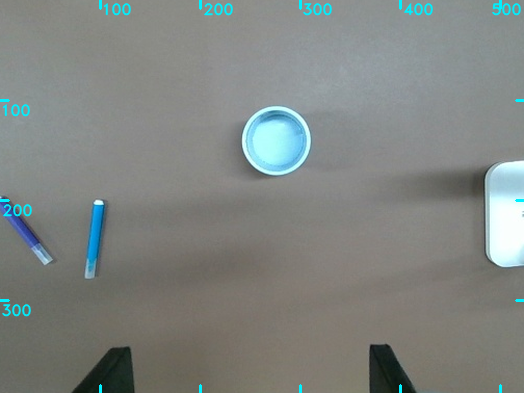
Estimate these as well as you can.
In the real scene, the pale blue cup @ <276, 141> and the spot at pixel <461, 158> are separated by 11.5 inches, point to point.
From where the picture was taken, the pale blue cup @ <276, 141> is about 24.5 inches away.
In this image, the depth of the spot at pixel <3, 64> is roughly 24.9 inches.
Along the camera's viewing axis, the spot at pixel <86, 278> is 26.8 inches out.
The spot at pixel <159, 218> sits 25.9 inches from the camera.
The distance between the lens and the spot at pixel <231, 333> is 26.9 inches.
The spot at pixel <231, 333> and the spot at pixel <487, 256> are 17.5 inches apart.
